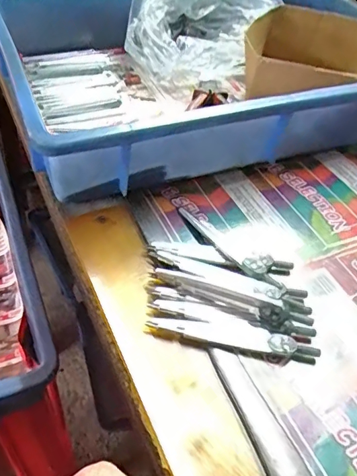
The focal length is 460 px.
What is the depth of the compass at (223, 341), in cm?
30.2
